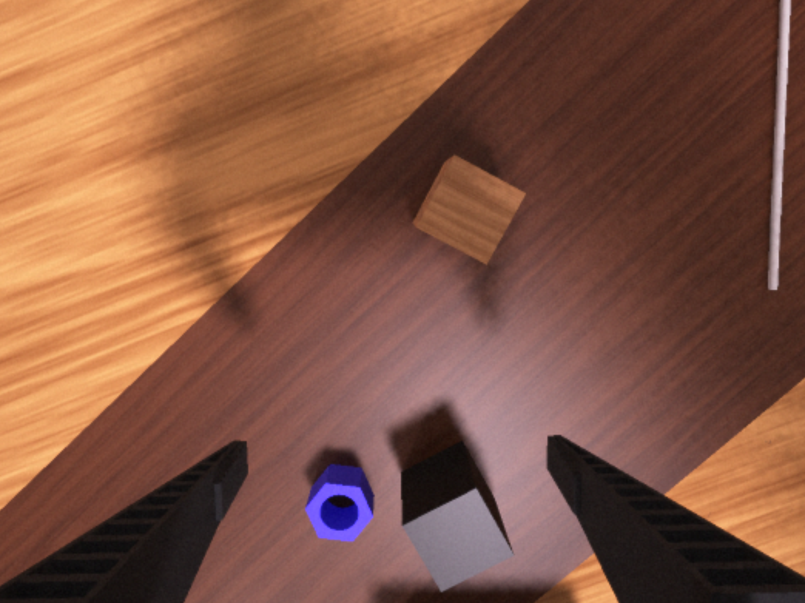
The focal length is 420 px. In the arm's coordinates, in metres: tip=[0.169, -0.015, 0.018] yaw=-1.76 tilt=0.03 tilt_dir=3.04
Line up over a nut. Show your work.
Nut: pixel (341, 517)
Where the gripper would land: (396, 386)
Gap right in the picture ≈ -0.026 m
Gap up in the picture ≈ -0.059 m
Picture right, in the arm's axes = (cos(yaw), sin(yaw)) = (cos(-1.76), sin(-1.76)) = (-0.188, -0.982)
Picture up, in the arm's axes = (-sin(yaw), cos(yaw)) = (0.982, -0.188)
Move = gap right × picture right + gap up × picture up = -0.026 × (-0.188, -0.982) + (-0.059) × (0.982, -0.188) = (-0.053, 0.037) m
Goal = tip + move = (0.169, -0.015) + (-0.053, 0.037) = (0.116, 0.022) m
Distance to move = √((-0.053)² + 0.037²) = 0.065 m
Lined up before the move (within 0.02 m)? 0.065 ≥ 0.02, so no
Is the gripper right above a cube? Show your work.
Cube: pixel (452, 517)
Where the gripper would land: (396, 386)
Gap right in the picture ≈ 0.020 m
Gap up in the picture ≈ -0.038 m
Picture right, in the arm's axes = (cos(yaw), sin(yaw)) = (cos(-1.76), sin(-1.76)) = (-0.188, -0.982)
Picture up, in the arm's axes = (-sin(yaw), cos(yaw)) = (0.982, -0.188)
Move = gap right × picture right + gap up × picture up = 0.020 × (-0.188, -0.982) + (-0.038) × (0.982, -0.188) = (-0.041, -0.012) m
Goal = tip + move = (0.169, -0.015) + (-0.041, -0.012) = (0.128, -0.027) m
Distance to move = √((-0.041)² + (-0.012)²) = 0.043 m
Lined up (within 0.02 m)? 0.043 ≥ 0.02, so no
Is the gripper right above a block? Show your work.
Block: pixel (468, 208)
Where the gripper would land: (396, 386)
Gap right in the picture ≈ 0.027 m
Gap up in the picture ≈ 0.081 m
Picture right, in the arm's axes = (cos(yaw), sin(yaw)) = (cos(-1.76), sin(-1.76)) = (-0.188, -0.982)
Picture up, in the arm's axes = (-sin(yaw), cos(yaw)) = (0.982, -0.188)
Move = gap right × picture right + gap up × picture up = 0.027 × (-0.188, -0.982) + 0.081 × (0.982, -0.188) = (0.074, -0.042) m
Goal = tip + move = (0.169, -0.015) + (0.074, -0.042) = (0.243, -0.057) m
Distance to move = √(0.074² + (-0.042)²) = 0.085 m
Lined up (within 0.02 m)? 0.085 ≥ 0.02, so no
